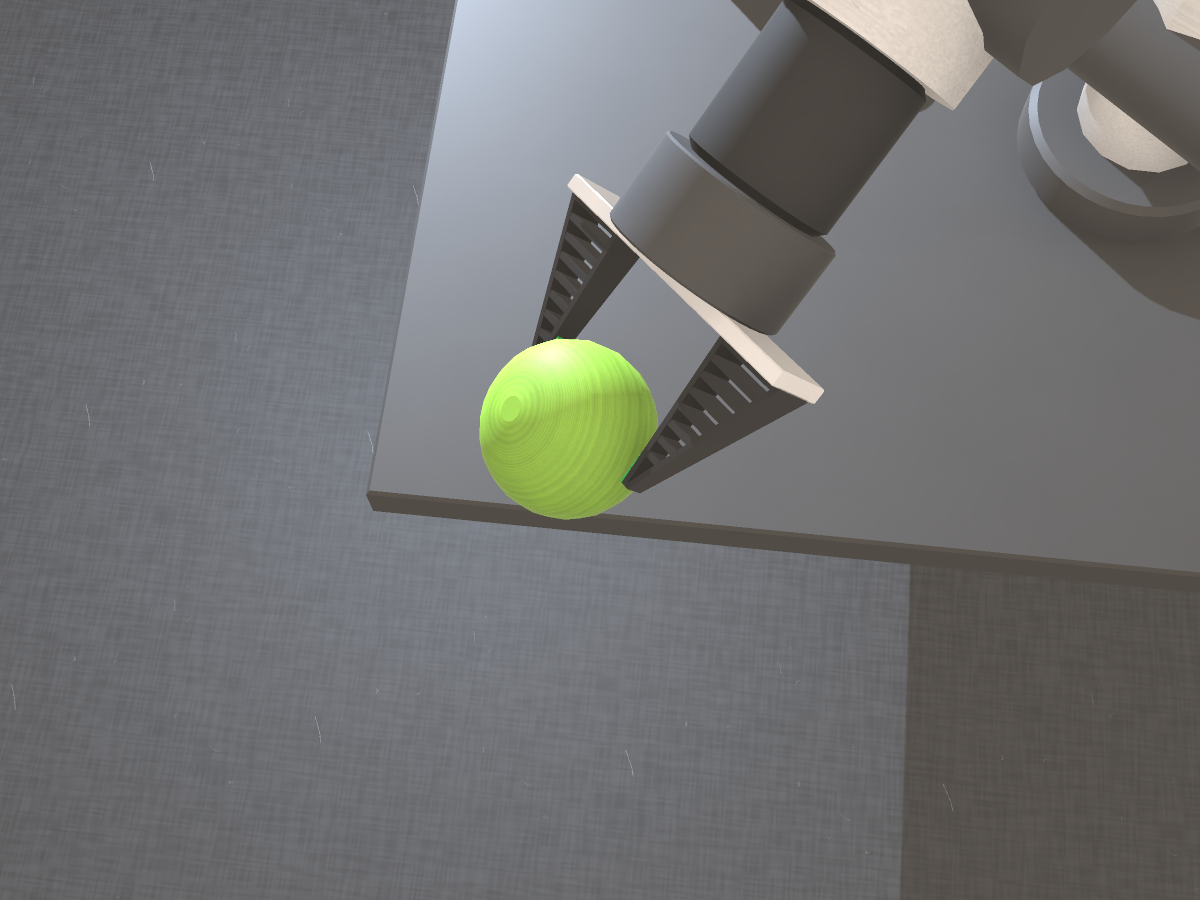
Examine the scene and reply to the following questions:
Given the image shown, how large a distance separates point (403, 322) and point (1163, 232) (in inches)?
17.26

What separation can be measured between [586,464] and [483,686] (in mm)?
1271

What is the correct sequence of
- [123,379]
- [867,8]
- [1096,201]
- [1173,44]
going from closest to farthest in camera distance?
[867,8] → [1173,44] → [1096,201] → [123,379]

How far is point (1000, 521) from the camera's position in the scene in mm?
789

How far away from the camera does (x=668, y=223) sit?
46.7 centimetres

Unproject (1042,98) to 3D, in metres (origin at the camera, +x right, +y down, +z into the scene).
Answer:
(0.256, -0.204, 0.850)

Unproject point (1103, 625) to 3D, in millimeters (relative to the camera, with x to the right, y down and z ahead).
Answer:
(597, 208, 1741)

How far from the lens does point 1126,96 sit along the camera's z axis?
77.2 centimetres

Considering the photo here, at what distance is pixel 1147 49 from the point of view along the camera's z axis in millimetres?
747

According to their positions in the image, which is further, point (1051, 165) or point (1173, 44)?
point (1051, 165)

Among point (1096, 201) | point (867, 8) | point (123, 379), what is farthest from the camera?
point (123, 379)

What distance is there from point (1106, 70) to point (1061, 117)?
0.08m

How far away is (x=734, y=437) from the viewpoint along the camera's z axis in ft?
1.57

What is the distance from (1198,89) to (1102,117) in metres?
0.08

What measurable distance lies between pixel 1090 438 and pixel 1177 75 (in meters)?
0.20

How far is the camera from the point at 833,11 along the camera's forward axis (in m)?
0.44

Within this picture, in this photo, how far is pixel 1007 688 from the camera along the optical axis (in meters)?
1.71

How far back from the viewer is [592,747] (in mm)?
1694

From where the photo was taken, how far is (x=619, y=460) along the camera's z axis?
492 millimetres

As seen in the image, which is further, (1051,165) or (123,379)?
(123,379)

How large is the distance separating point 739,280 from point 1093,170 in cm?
44.6

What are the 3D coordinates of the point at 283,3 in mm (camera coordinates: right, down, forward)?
(-453, -639, 2102)
